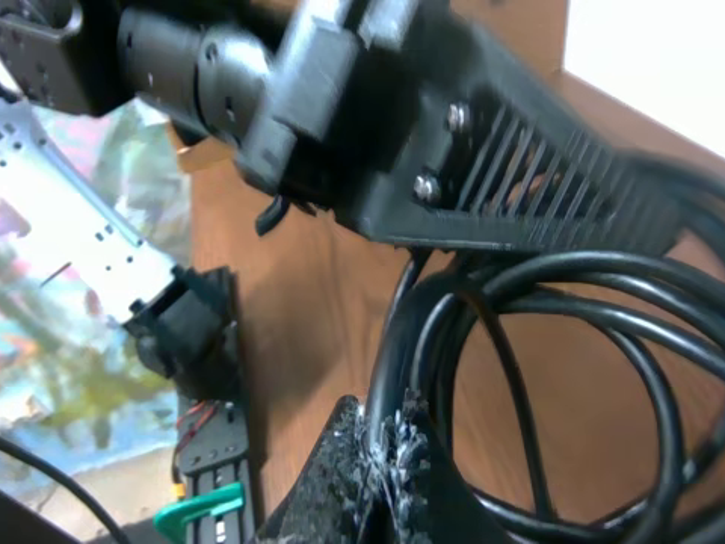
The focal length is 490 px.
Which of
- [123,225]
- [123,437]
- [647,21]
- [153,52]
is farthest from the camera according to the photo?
[123,437]

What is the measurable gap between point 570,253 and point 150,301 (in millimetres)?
380

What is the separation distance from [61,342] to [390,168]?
1284mm

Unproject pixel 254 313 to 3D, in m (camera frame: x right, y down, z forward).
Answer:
(-0.142, 0.055, 0.647)

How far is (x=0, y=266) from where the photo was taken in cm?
101.6

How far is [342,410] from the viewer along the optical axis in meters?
0.090

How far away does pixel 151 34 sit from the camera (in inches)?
7.13

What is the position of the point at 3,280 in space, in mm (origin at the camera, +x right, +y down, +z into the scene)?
(-762, 18, 1037)

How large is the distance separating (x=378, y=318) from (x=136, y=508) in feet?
3.659

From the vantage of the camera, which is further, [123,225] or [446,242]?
[123,225]

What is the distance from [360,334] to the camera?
589 millimetres

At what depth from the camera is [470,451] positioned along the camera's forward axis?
46.0 centimetres

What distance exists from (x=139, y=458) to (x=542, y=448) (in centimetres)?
133.4

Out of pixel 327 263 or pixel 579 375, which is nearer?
pixel 579 375

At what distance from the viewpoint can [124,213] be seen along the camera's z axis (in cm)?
101.8

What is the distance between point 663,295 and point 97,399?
1.459 m

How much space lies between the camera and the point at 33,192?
38.4 centimetres

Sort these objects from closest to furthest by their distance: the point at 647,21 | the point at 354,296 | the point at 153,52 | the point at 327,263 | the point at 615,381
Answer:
the point at 153,52
the point at 615,381
the point at 354,296
the point at 327,263
the point at 647,21

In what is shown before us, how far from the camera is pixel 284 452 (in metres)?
0.493

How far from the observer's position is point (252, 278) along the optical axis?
0.700 metres

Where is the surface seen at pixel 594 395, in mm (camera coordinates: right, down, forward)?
(228, 121, 478)

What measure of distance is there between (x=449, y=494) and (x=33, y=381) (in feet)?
4.749

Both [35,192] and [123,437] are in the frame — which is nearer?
[35,192]
